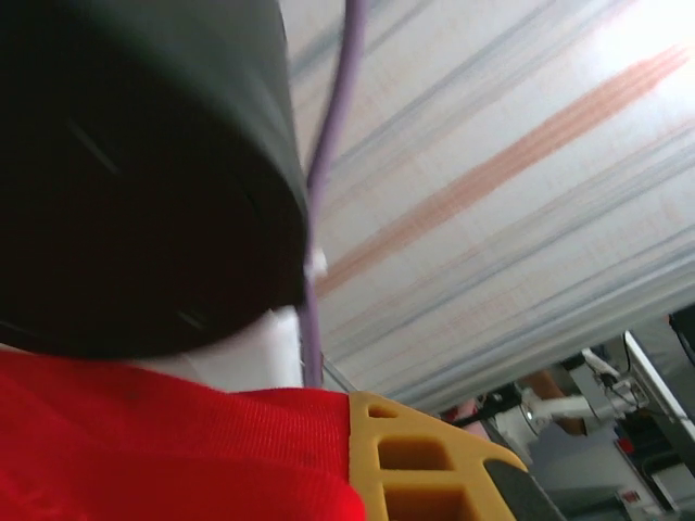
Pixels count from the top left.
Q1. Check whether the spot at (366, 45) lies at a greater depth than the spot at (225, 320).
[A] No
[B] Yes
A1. B

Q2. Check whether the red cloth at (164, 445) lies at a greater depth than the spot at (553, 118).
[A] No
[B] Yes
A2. A

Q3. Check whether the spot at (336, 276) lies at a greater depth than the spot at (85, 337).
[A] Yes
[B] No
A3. A

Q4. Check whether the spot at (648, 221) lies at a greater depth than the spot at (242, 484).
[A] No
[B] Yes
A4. B

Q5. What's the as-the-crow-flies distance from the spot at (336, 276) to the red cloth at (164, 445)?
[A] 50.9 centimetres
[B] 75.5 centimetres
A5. A

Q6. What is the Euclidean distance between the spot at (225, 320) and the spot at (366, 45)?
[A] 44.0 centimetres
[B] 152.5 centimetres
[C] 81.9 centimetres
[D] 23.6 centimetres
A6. A

